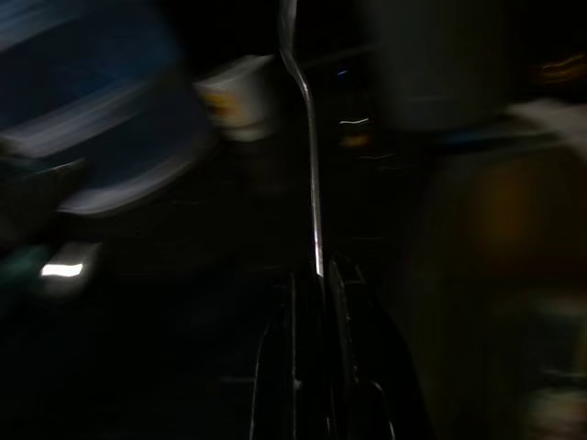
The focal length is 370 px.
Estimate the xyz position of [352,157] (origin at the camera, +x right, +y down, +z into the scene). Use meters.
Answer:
(0.055, -0.049, 0.340)

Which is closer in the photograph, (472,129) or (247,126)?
(472,129)

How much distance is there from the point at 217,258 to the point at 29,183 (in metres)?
0.138

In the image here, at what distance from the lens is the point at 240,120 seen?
0.464 meters

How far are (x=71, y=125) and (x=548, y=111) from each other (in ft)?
1.535

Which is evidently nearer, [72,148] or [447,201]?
[447,201]

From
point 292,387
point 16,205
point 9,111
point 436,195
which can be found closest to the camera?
point 292,387

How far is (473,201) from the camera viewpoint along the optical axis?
0.314 metres

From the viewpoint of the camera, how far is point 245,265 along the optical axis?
26.4cm

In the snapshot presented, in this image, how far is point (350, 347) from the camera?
0.069 m

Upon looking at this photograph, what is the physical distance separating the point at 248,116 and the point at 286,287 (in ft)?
1.311

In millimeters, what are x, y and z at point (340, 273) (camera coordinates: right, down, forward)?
(12, 15, 90)

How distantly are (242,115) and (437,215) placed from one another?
10.90 inches

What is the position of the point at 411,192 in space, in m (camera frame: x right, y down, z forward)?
(0.086, -0.013, 0.268)

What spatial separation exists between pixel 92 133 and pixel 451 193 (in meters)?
0.381

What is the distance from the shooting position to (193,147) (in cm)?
48.2

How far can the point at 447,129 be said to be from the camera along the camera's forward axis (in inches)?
12.46

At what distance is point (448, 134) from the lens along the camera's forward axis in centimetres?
32.4

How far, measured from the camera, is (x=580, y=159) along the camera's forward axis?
29.6 centimetres

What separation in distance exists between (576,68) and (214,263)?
33.5 cm

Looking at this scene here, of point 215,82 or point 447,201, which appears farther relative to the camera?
point 215,82

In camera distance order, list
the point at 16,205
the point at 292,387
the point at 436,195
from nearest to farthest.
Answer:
the point at 292,387
the point at 16,205
the point at 436,195

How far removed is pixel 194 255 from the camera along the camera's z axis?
0.995 ft
